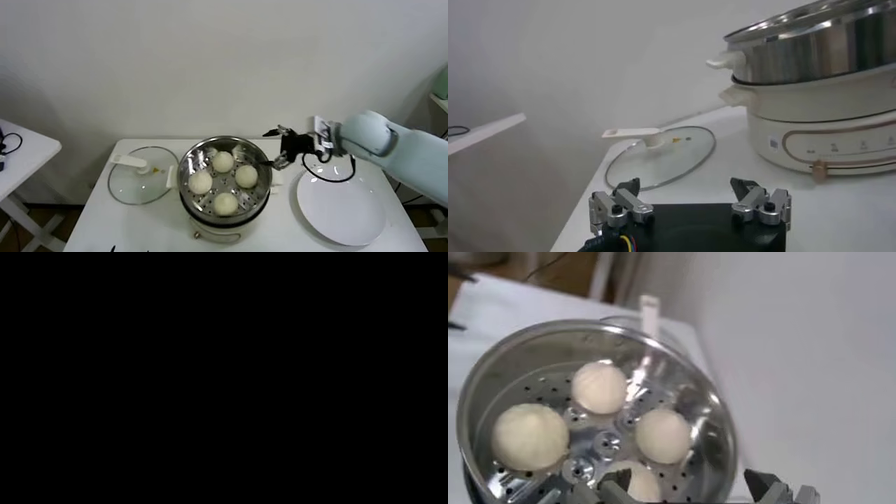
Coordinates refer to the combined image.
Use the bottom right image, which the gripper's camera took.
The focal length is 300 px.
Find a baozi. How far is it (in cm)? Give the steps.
Location: (530, 437)
Endpoints: (530, 404), (530, 471)
Size in the image = 471 - 404 = 67 px
Physical size ≈ 7.0 cm
Depth = focal length × physical size / size in the image = 300 × 7.0 / 67 = 31.3 cm
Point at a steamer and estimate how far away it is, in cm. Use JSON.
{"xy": [491, 382], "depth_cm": 32.9}
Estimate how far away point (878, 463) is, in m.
0.391
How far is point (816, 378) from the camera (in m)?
0.497
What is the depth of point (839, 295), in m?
0.473
